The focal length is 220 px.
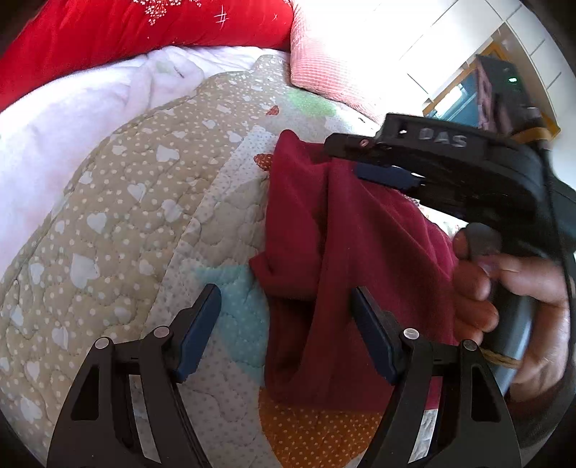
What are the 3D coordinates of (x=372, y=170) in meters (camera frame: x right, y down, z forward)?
(0.076, -0.057, 0.178)

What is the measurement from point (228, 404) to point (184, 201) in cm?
12.1

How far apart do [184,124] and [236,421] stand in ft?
0.692

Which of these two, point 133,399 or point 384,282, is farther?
point 384,282

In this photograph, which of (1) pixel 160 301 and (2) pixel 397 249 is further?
(2) pixel 397 249

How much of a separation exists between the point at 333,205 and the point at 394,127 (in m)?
0.067

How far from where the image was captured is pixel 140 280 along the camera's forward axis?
0.312 ft

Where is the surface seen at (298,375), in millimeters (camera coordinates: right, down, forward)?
(6, 68, 93)

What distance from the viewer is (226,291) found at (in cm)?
11.9

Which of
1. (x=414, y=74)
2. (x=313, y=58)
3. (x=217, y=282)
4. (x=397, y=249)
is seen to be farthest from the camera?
(x=414, y=74)

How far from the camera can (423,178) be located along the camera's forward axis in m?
0.152

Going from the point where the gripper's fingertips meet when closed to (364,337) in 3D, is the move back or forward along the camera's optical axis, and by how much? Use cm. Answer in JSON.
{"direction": "back", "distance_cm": 4.0}

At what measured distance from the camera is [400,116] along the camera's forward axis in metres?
0.086

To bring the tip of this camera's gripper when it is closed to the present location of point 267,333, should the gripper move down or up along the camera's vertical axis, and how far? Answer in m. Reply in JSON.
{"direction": "down", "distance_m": 0.021}

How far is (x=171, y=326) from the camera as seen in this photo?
7.6 centimetres

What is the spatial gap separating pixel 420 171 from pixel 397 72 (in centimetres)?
43.2

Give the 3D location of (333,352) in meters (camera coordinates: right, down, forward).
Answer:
(0.025, 0.060, 0.101)

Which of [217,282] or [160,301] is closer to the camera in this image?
[160,301]

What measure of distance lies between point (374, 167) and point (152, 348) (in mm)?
197

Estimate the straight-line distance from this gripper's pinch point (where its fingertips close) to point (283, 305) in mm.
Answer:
11

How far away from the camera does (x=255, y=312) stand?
0.121m

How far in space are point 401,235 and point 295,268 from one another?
0.087 meters

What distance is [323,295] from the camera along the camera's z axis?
4.39 inches

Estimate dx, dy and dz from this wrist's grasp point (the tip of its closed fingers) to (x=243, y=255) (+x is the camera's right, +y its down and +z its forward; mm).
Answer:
(-25, -23, 5)

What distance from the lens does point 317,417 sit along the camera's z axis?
0.316ft

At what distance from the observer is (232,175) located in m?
0.161

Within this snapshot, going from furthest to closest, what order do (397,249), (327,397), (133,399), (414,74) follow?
1. (414,74)
2. (397,249)
3. (327,397)
4. (133,399)
